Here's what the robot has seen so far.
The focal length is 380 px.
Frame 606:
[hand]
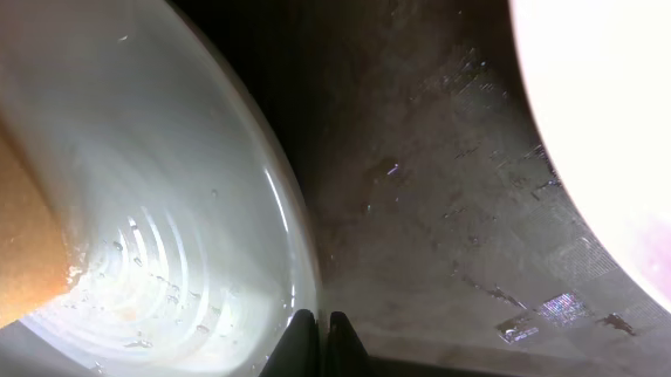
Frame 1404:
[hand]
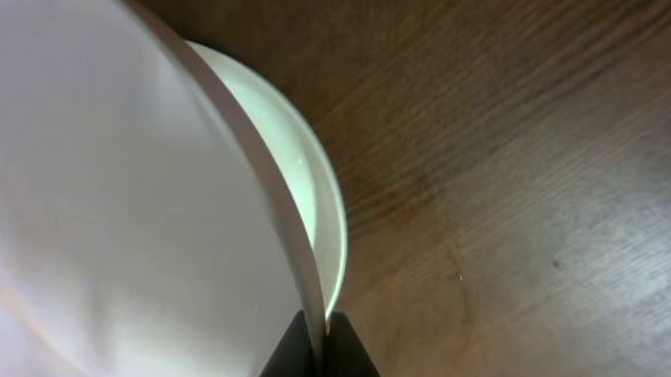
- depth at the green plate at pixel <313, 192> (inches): 7.7
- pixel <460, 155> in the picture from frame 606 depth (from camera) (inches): 3.4
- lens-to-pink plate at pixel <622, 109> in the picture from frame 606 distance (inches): 2.6
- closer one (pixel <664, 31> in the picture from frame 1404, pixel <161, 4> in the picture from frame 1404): pixel <664, 31> in the picture from frame 1404
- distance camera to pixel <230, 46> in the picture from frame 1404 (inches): 7.4
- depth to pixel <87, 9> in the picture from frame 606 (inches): 3.4
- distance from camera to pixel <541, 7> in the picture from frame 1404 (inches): 6.6
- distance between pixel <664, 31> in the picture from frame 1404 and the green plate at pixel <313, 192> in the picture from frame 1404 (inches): 6.5
